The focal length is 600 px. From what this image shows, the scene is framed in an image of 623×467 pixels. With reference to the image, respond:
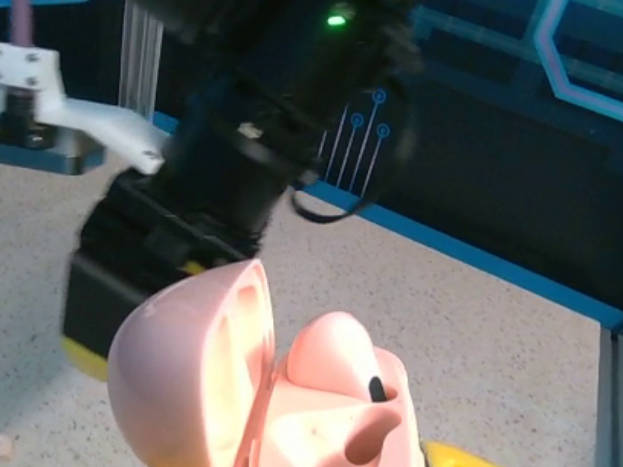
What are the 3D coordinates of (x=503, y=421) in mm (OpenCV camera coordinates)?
(158, 155, 478)

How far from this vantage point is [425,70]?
713 millimetres

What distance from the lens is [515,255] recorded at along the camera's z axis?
742 millimetres

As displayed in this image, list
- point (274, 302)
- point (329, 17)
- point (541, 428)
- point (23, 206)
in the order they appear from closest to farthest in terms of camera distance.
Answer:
1. point (329, 17)
2. point (541, 428)
3. point (274, 302)
4. point (23, 206)

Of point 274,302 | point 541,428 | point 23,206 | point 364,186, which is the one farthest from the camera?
point 364,186

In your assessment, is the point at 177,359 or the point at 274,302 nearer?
the point at 177,359

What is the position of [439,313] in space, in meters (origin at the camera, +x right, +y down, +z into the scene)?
(0.129, 0.081, 0.594)

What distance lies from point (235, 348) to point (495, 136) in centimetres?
68.2

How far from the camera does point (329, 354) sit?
0.08 metres

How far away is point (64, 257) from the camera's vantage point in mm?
532

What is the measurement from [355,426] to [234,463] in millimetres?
16

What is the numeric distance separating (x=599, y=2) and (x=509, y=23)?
0.299ft

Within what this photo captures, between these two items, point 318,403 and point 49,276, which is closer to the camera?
point 318,403

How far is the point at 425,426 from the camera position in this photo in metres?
0.45

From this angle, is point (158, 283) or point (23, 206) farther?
point (23, 206)

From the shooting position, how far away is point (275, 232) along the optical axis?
2.156ft

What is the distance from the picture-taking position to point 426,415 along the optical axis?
0.46 metres

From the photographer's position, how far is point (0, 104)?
248mm

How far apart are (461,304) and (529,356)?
8.7 centimetres

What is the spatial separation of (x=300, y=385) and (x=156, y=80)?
85.9cm

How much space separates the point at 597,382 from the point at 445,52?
1.308ft

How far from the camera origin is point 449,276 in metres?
0.66

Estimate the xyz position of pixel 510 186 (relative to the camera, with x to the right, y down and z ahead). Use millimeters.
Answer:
(241, -56, 716)
